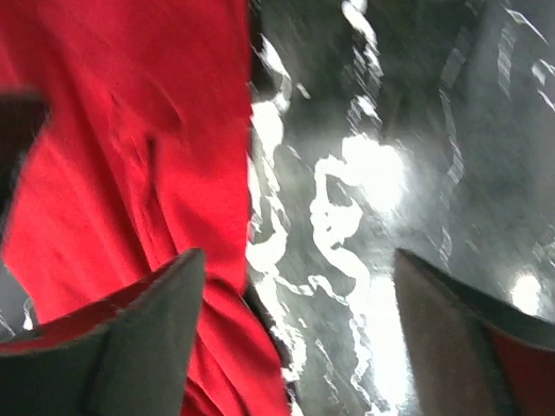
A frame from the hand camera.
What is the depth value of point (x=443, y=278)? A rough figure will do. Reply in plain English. Somewhere near 4 inches.
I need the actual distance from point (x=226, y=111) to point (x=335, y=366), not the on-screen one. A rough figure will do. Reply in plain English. Close to 7 inches.
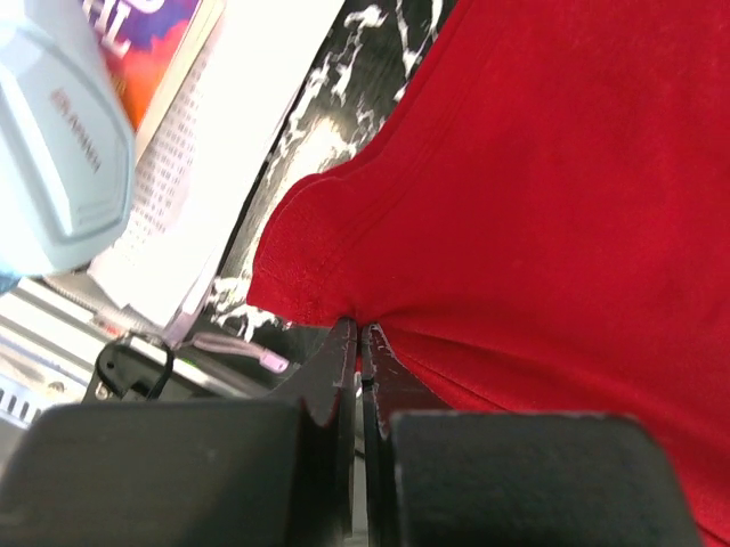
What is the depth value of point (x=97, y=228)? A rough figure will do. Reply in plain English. Somewhere near 9 inches.
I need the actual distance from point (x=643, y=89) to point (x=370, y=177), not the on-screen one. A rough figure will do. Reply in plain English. Close to 6 inches.
